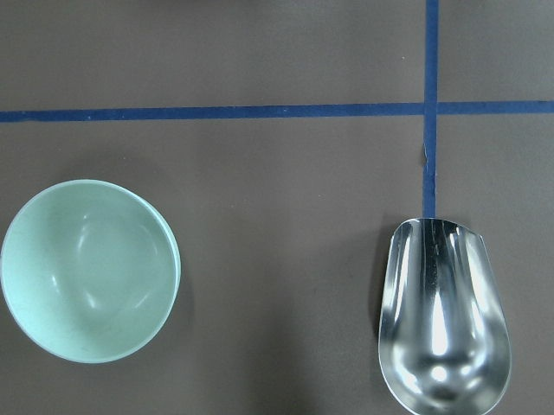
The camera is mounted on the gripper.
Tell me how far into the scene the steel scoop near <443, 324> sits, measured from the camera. 0.305m
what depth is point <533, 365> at 0.326m
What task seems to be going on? It may be a scooping task using the scoop and the bowl, but nothing is being moved yet.
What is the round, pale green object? A bowl
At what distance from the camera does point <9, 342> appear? 0.359m
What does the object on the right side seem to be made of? Shiny metal
